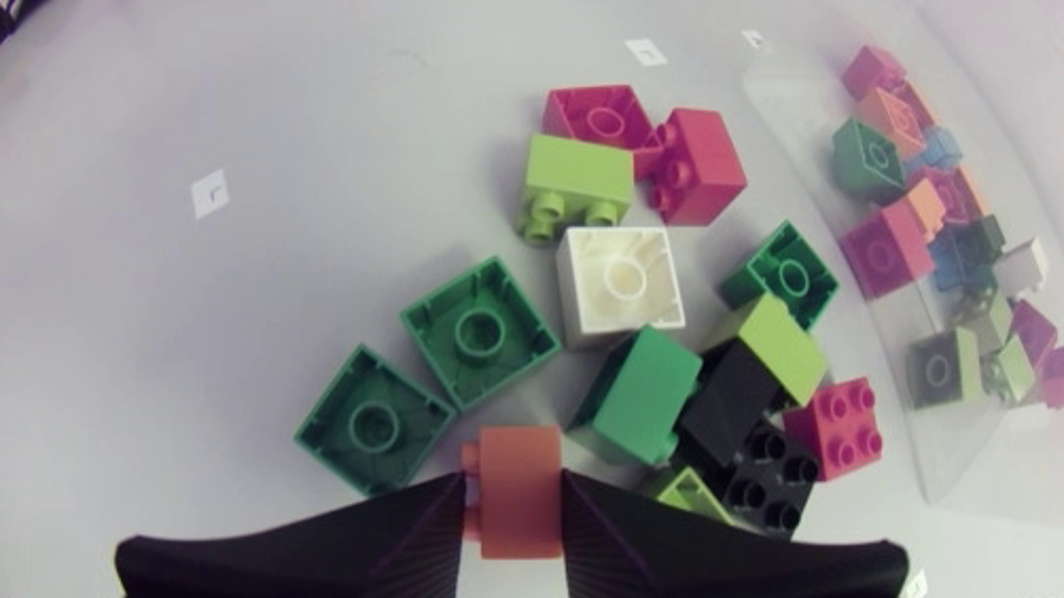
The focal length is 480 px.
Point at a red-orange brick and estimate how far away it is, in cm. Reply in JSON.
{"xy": [520, 486], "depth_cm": 10.6}
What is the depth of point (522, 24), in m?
0.184
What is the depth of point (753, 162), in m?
0.181
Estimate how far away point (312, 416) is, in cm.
11.4
